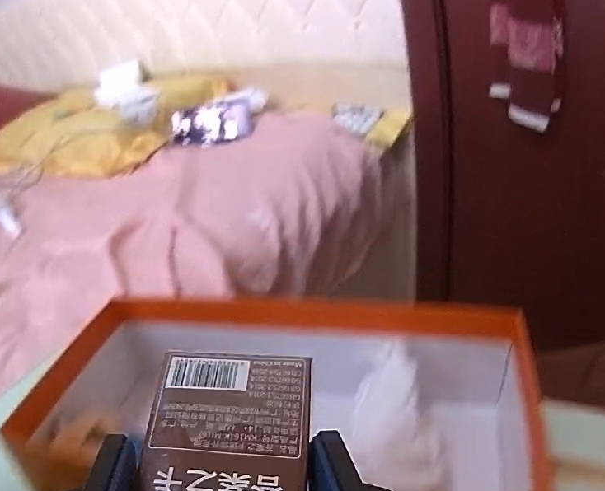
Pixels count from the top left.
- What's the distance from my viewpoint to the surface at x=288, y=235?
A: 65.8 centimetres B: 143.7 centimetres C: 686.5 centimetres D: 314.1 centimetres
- A
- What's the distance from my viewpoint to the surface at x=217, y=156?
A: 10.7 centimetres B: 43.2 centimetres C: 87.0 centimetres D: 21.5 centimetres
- C
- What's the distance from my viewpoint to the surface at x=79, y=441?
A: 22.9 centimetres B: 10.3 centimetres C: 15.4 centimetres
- A
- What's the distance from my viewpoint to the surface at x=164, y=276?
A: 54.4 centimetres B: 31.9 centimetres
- A
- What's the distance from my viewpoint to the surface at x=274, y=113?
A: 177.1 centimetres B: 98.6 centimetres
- B
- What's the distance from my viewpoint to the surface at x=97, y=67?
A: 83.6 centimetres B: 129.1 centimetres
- B
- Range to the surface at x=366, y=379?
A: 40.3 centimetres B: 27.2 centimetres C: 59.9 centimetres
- B
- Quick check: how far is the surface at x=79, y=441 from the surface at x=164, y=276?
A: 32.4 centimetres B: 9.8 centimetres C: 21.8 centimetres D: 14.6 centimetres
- A
